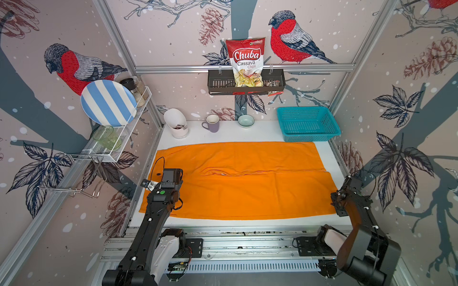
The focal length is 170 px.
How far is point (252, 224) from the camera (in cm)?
82.0
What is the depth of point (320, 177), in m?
0.969
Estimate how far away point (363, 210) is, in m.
0.527
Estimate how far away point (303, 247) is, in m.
0.742
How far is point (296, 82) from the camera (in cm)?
106.9
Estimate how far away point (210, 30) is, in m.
0.838
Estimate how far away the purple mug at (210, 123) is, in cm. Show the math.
True size ~ 11.9 cm
Endpoints: (201, 123), (219, 123)
Apparent size = 219 - 201 = 18 px
Distance = focal length * true size / apparent size = 170 * 11.9 / 18 = 112.4 cm
